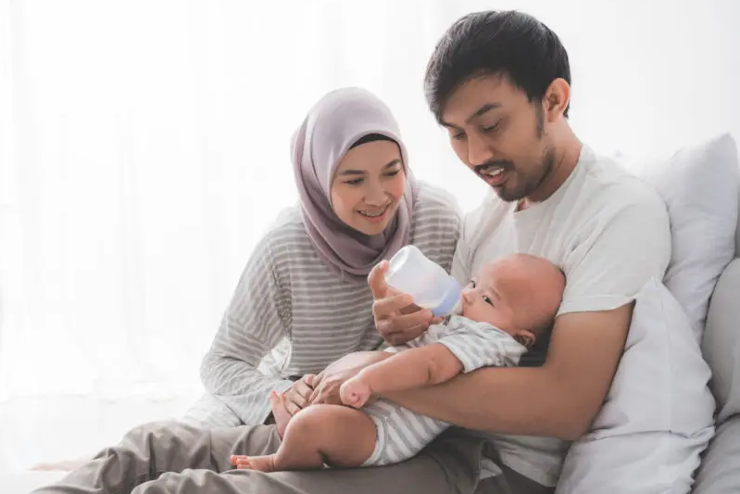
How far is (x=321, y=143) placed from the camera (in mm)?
1729

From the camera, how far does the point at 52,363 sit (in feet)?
9.62

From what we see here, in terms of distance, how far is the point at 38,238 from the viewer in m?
2.79

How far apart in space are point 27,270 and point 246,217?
2.50ft

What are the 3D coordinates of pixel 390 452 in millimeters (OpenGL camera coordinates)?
(35, -351, -1415)

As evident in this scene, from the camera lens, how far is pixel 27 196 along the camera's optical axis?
2745 millimetres

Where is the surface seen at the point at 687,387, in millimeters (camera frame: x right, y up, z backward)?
(522, -231, -1357)

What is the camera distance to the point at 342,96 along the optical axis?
174 cm

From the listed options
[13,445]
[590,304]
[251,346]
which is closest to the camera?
[590,304]

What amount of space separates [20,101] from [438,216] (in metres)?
1.58

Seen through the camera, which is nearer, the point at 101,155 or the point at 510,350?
the point at 510,350

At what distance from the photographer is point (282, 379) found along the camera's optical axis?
179 cm

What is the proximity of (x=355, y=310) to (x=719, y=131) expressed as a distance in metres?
0.84

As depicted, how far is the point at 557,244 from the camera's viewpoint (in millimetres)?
1499

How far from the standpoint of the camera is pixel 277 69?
2.84 metres

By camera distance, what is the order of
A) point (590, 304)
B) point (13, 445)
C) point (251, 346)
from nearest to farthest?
point (590, 304) < point (251, 346) < point (13, 445)

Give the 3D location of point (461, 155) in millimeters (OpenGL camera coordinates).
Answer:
(177, 177, -1584)

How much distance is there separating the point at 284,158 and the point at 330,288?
1.19 meters

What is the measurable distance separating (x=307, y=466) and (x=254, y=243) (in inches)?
63.8

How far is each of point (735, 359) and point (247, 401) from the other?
37.0 inches

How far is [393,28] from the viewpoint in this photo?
2.88m

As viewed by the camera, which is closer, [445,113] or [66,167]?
[445,113]

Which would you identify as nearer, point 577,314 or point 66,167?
point 577,314
